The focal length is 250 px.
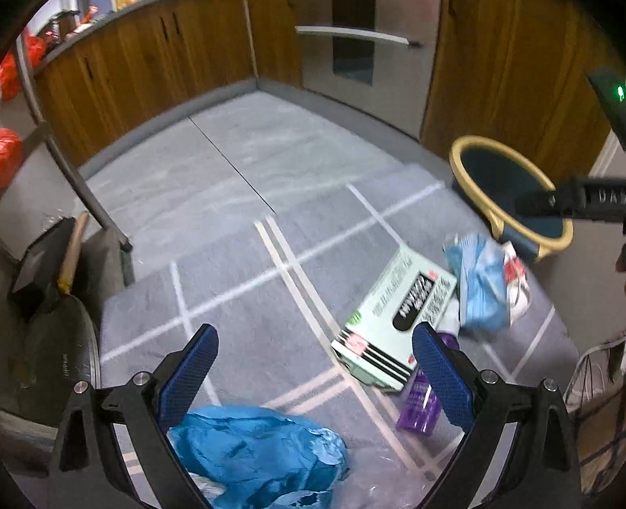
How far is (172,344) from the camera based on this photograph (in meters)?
0.210

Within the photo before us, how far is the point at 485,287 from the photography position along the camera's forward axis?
179mm

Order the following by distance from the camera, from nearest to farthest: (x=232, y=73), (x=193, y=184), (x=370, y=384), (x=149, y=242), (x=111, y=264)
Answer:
(x=370, y=384), (x=111, y=264), (x=149, y=242), (x=193, y=184), (x=232, y=73)

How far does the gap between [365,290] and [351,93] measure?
0.761 m

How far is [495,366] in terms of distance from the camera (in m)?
0.179

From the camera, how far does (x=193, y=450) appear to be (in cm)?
13.0

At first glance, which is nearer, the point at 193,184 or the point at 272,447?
the point at 272,447

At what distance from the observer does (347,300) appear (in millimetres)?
235

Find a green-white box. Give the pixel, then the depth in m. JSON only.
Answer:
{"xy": [396, 317], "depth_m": 0.203}

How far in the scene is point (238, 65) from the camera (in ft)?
3.393

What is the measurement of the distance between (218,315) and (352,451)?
0.584 ft

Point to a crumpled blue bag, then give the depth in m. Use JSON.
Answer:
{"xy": [256, 450], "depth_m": 0.136}

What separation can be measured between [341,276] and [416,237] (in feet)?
0.341

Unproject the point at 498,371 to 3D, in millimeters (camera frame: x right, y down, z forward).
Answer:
(186, 116, 175)

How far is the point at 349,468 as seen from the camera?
14.2cm

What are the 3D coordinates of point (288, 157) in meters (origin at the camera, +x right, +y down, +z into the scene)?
(-0.081, -0.317, 0.767)

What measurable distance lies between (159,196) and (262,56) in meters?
0.922

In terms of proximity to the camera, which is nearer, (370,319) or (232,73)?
(370,319)

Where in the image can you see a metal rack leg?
(75,176)

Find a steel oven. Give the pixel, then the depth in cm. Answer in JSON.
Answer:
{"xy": [356, 56], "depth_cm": 58.7}

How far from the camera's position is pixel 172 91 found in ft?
3.029
